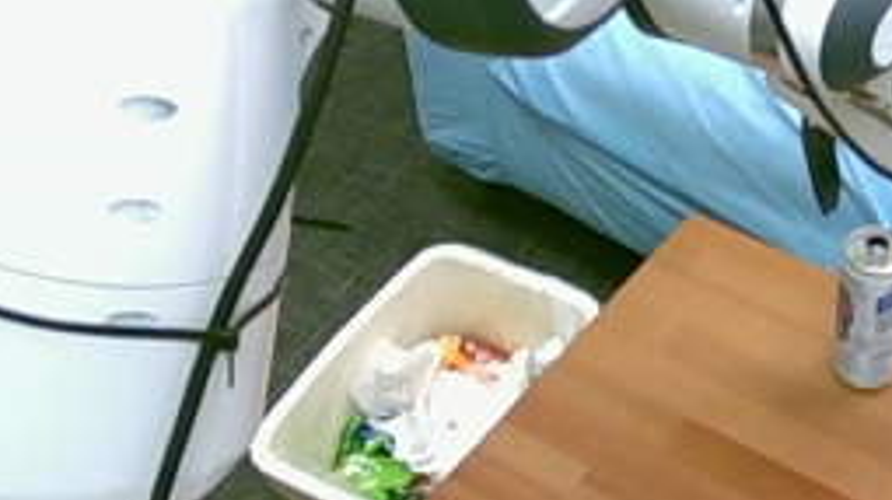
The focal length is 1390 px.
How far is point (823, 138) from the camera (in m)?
1.008
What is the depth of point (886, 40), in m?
0.776
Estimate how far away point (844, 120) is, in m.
0.962
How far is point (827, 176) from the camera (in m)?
1.038
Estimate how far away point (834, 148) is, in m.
1.024
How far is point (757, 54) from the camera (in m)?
0.789
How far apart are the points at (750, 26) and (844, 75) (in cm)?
5.9
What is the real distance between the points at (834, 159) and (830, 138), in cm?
2.4
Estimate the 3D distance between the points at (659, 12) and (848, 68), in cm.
11.9
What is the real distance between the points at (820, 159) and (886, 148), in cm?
9.2
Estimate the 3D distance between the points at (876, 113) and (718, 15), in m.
0.187
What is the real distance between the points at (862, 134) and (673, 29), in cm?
19.5
